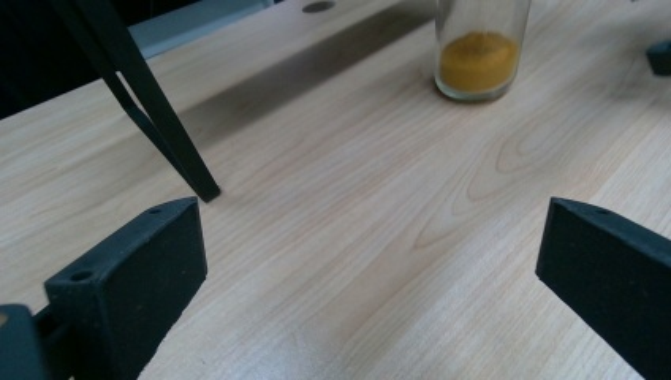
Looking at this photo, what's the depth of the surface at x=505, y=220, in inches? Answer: 8.4 in.
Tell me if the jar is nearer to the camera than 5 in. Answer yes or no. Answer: No.
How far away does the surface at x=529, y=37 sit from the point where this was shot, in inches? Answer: 14.9 in.
